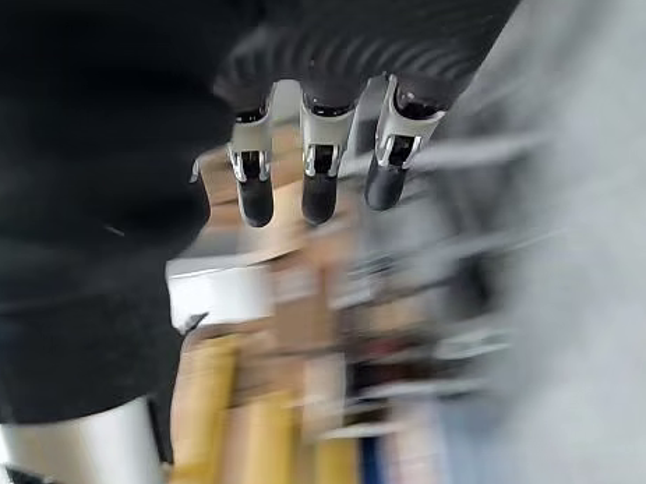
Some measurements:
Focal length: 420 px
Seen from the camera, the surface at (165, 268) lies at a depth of 2.6 inches.
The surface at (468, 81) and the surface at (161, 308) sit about 2.6 inches from each other.
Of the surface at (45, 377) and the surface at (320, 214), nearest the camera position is the surface at (45, 377).
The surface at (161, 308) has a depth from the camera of 2.7 inches.
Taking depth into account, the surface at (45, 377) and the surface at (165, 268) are 1.1 inches apart.
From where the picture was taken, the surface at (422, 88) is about 3.3 inches away.
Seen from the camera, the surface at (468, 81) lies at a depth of 3.1 inches.
